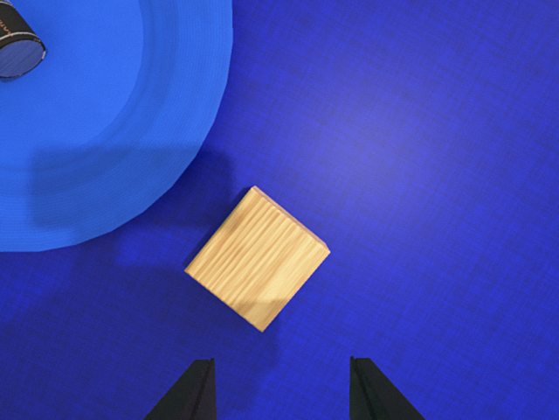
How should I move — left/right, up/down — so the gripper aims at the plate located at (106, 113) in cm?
8.6 cm to the left, 8.2 cm up
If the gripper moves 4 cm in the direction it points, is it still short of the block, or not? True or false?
true
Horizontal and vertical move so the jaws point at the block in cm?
1.1 cm to the left, 1.5 cm up
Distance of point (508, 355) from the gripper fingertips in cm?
15.9 cm
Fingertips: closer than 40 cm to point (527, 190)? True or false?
true
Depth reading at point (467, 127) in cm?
18.9 cm
